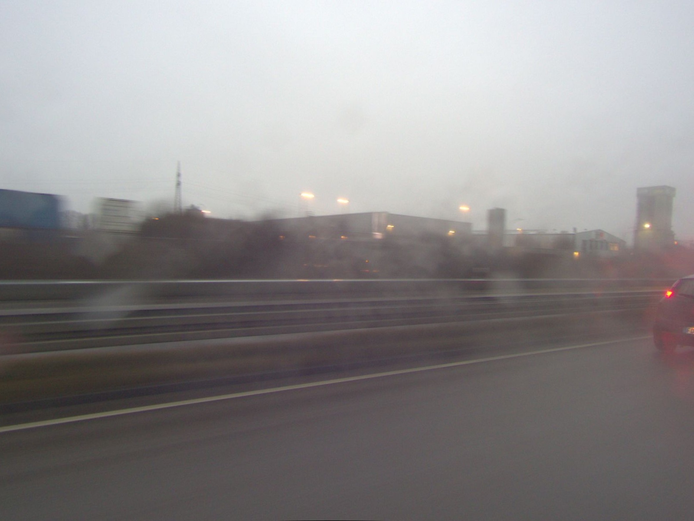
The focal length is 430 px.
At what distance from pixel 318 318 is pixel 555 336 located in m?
4.14

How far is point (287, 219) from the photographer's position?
27.0 m

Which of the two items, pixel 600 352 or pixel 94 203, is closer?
pixel 600 352

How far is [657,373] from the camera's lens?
623 cm

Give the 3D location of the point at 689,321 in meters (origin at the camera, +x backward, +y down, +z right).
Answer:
(-6.12, 0.81, 4.80)

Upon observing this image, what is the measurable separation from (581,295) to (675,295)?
3.94 m

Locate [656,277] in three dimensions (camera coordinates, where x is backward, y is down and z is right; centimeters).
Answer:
(-666, 25, 473)

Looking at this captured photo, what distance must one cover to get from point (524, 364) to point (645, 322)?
6.59 ft

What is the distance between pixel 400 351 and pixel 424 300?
1870 mm

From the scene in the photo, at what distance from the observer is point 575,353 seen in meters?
7.31

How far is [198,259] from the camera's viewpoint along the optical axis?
19.8 meters

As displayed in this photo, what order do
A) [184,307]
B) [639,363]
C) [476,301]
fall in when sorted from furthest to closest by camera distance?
1. [476,301]
2. [639,363]
3. [184,307]

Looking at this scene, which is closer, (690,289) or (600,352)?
(690,289)

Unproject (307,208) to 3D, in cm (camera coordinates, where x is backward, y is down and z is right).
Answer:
(-2706, -317, -252)

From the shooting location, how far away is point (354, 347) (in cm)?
644

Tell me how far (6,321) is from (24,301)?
446mm

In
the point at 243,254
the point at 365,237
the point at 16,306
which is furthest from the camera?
the point at 365,237

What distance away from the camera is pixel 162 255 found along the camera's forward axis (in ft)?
64.2

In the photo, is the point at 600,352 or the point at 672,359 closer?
the point at 672,359

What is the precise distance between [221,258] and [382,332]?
15204 millimetres

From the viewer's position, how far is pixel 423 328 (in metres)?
8.35

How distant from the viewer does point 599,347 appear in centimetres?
703

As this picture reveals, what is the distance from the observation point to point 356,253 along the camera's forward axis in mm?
24174
